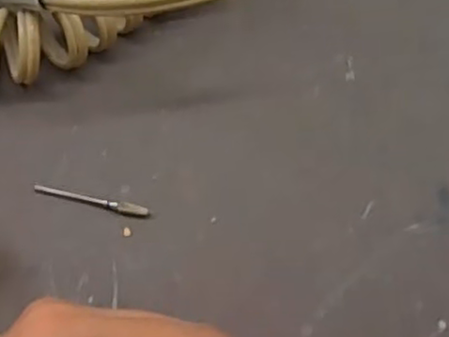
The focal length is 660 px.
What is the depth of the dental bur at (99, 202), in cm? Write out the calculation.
Edge pixels: (34, 186), (152, 215)
Actual size ≈ 4.8 cm
Size in pixels = √((152 − 34)² + (215 − 186)²) = 122 px
Distance = focal length × actual size / size in pixels = 660 × 4.8 / 122 = 26.0 cm
